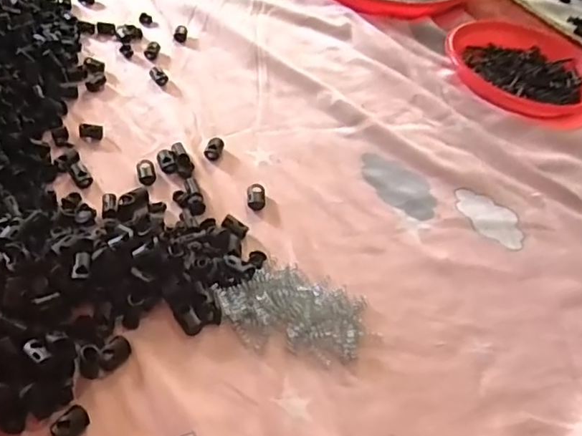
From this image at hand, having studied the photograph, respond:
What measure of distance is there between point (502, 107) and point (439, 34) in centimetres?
13.4

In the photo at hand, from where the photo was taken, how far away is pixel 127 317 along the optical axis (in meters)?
0.350

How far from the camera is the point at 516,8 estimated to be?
0.807m

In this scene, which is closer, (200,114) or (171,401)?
(171,401)

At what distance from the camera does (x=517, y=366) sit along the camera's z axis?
394mm

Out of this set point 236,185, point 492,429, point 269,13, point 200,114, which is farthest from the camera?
point 269,13

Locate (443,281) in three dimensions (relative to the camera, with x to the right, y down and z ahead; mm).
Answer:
(109, 45, 429)

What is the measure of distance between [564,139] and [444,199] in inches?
7.64

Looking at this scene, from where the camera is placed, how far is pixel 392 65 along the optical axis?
2.063ft

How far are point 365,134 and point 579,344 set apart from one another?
0.240m

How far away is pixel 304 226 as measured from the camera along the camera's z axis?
1.447ft

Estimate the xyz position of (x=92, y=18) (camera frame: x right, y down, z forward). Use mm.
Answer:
(-217, -218, 589)

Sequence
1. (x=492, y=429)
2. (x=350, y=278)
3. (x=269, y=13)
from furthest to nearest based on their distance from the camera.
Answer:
(x=269, y=13) > (x=350, y=278) > (x=492, y=429)

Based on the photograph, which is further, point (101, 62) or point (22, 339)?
point (101, 62)

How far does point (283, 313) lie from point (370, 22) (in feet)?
1.403

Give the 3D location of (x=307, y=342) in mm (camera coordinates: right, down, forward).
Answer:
(9, 79, 368)

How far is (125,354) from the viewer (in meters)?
0.336

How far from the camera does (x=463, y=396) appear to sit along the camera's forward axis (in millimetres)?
369

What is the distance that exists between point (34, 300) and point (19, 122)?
185mm

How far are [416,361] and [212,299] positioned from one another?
0.137 m

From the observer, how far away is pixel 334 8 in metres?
0.689

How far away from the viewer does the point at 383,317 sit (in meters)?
0.396

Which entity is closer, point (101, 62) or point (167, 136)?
point (167, 136)
